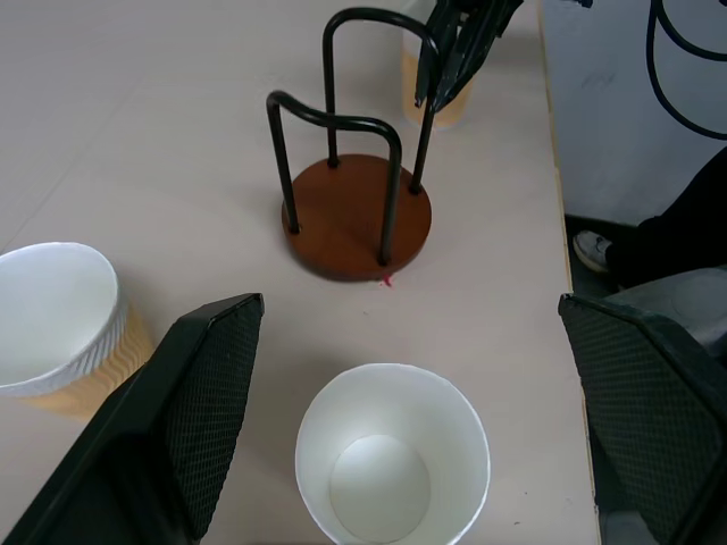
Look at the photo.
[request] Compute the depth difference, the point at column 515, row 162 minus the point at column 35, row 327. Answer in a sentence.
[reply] The point at column 515, row 162 is farther by 6.3 inches.
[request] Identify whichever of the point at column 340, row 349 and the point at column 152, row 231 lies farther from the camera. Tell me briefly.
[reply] The point at column 152, row 231, by depth.
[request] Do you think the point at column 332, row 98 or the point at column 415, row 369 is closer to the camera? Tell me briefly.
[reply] The point at column 415, row 369.
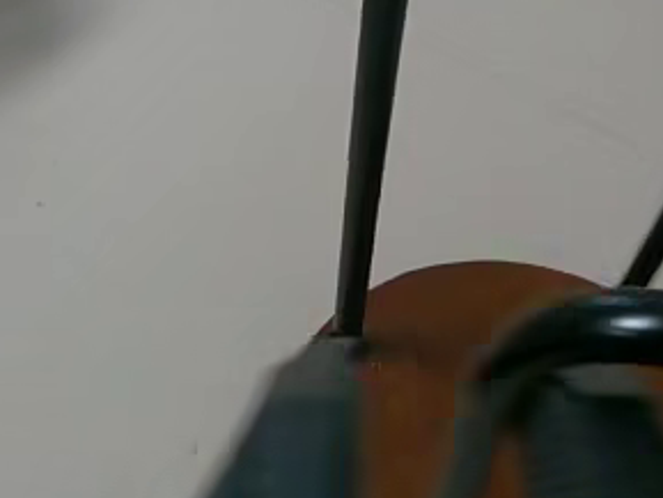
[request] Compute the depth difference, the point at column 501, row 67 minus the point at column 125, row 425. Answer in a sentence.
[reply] The point at column 501, row 67 is farther by 3.4 inches.
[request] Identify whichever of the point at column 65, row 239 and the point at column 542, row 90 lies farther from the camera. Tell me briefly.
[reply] The point at column 542, row 90, by depth.
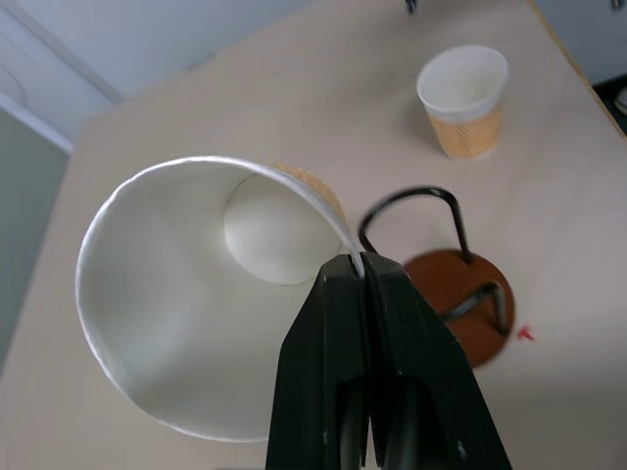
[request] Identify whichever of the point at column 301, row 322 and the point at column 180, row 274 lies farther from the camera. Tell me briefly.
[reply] The point at column 180, row 274, by depth.
